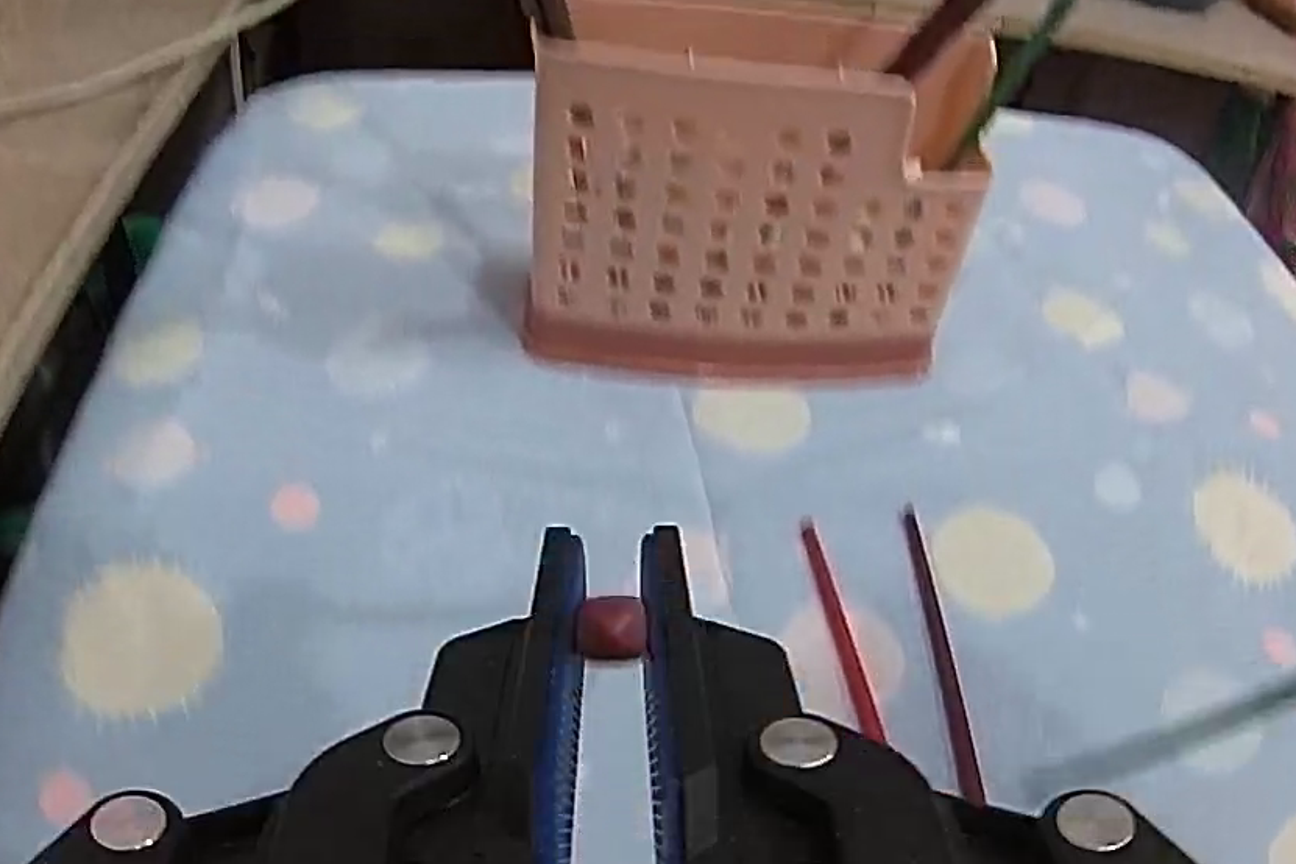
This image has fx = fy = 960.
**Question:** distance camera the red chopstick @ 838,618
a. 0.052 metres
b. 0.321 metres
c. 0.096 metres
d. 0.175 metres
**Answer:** b.

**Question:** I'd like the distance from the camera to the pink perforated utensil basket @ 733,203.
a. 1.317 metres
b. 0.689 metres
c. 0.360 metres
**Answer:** c.

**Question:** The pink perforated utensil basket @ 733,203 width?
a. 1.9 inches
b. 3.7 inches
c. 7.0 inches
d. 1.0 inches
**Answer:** c.

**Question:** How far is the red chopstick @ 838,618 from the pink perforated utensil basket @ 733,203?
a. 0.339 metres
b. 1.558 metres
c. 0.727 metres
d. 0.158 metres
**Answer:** d.

